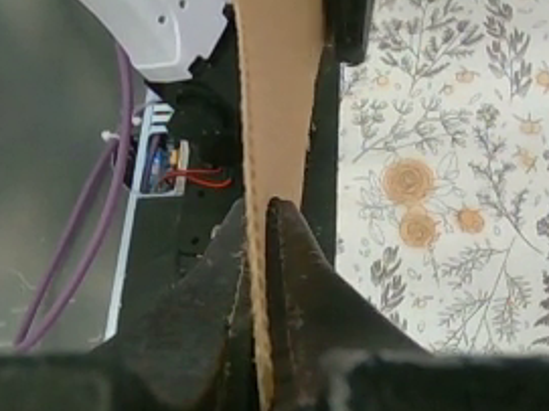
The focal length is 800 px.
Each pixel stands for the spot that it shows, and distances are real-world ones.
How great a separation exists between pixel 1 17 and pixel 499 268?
0.530 metres

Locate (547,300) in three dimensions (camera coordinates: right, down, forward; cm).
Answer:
(19.0, 6.5, 56.2)

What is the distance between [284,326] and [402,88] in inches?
23.21

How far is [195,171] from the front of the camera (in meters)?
0.648

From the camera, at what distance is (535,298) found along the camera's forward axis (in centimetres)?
56.5

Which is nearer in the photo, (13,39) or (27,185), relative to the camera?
(27,185)

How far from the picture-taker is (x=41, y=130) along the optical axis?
2.307ft

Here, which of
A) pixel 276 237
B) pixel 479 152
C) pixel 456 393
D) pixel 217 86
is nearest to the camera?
pixel 456 393

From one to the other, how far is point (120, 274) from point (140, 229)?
3.9 cm

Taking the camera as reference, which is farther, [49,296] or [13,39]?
[13,39]

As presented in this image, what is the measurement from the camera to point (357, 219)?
2.014 ft

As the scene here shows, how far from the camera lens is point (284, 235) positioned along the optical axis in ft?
0.398

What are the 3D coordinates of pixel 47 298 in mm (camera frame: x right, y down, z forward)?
(-178, 72, 631)

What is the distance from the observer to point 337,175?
634 mm

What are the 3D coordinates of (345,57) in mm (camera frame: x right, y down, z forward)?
(15, -32, 168)

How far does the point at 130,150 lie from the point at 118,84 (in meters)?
0.073

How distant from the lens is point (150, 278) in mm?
623

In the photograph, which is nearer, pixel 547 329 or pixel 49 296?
pixel 547 329

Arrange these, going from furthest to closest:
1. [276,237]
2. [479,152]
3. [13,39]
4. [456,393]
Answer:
[13,39], [479,152], [276,237], [456,393]

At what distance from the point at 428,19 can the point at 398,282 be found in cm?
24.2

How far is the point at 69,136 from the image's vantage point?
0.693m

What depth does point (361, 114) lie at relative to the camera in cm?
65.4

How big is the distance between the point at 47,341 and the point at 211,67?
0.255m
